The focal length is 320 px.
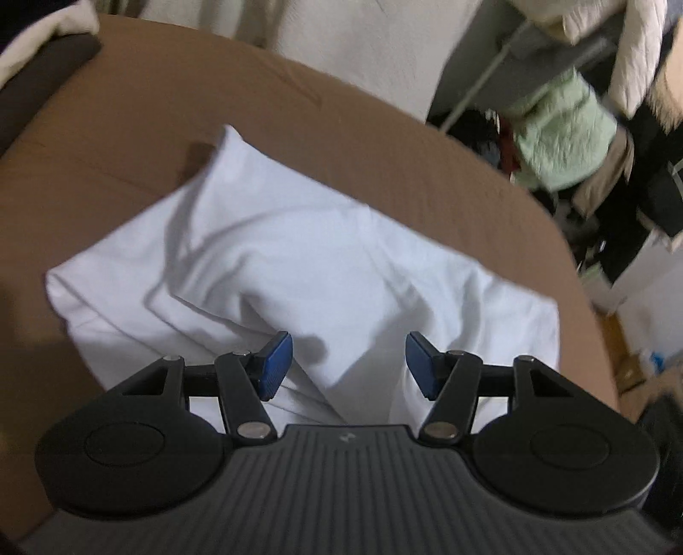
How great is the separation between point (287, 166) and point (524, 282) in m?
0.439

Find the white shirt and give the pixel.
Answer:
(307, 273)

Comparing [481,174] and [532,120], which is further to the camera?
[532,120]

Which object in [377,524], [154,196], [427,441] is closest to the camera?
[377,524]

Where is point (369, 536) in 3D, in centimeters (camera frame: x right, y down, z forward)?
(0.4, 3.9, 3.8)

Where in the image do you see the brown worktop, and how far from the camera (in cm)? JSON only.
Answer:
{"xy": [128, 128], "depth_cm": 26.9}

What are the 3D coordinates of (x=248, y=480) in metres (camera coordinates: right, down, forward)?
(-0.018, 0.036, 0.049)

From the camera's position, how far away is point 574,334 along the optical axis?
539 millimetres

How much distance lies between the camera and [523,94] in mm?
755

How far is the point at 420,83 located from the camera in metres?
0.709

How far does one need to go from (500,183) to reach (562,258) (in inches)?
10.78

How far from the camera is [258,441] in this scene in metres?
0.061

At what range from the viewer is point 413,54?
0.643 meters

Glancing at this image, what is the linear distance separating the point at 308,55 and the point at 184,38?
0.975ft

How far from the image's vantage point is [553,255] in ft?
2.214

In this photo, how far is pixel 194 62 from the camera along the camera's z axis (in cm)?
38.0

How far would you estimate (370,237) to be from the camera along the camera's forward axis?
0.336 m

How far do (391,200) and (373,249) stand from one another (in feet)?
0.398

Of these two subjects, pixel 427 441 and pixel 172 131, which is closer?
pixel 427 441
